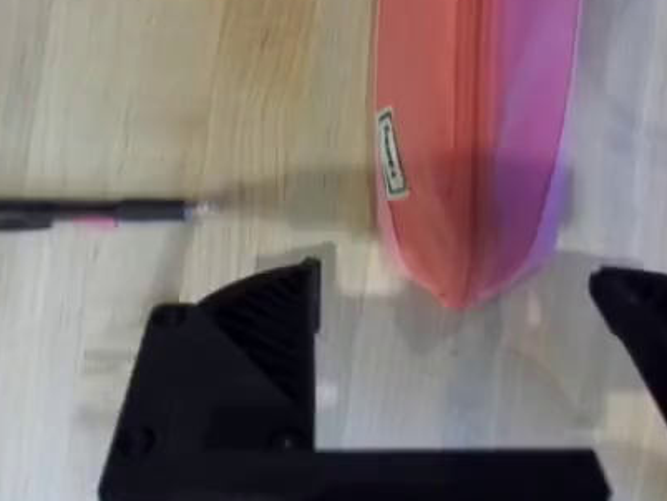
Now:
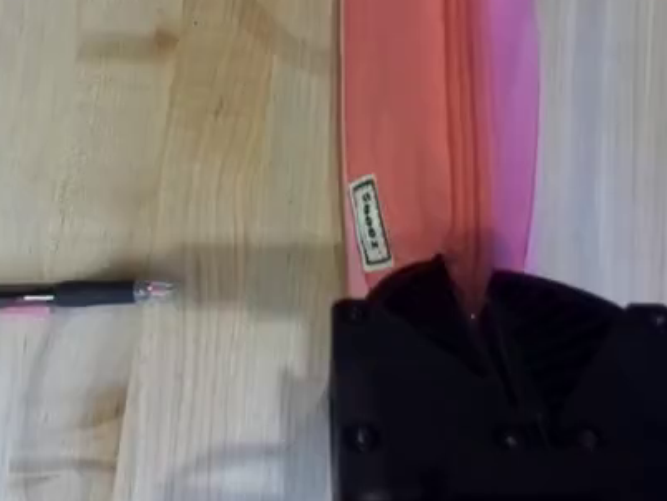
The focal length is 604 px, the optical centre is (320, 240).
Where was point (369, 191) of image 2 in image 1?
[388, 124]
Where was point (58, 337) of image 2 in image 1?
[123, 247]
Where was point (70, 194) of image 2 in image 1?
[132, 120]
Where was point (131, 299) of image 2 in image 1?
[182, 217]
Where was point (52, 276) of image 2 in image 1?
[116, 193]
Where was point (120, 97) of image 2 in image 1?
[176, 28]
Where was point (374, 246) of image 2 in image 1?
[393, 176]
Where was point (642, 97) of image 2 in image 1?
out of view
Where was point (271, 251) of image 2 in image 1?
[309, 176]
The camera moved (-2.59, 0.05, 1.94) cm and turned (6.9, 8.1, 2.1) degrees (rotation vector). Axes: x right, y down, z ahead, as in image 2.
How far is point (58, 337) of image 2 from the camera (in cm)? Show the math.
Match in image 1: (123, 247)
Lens distortion: small
Without the rotation = (123, 247) rotated by (-6.9, -8.1, -2.1) degrees = (22, 332)
Disparity in x = 22 - 58 = -36 px
Pixels from centre = 22 - 320 = -298 px
Depth = (focal length * move right - pixels from centre * move ahead) / disparity = (604 * (-2.59) - (-298) * 1.94) / (-36) = (-1564.36 - (-578.12)) / (-36) = -986.24 / (-36) = 27.4 cm
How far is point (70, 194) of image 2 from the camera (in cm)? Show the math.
Match in image 1: (132, 120)
Lens distortion: small
Without the rotation = (132, 120) rotated by (-6.9, -8.1, -2.1) degrees = (34, 198)
Disparity in x = 34 - 70 = -36 px
Pixels from centre = 34 - 320 = -286 px
Depth = (focal length * move right - pixels from centre * move ahead) / disparity = (604 * (-2.59) - (-286) * 1.94) / (-36) = (-1564.36 - (-554.84)) / (-36) = -1009.52 / (-36) = 28.0 cm
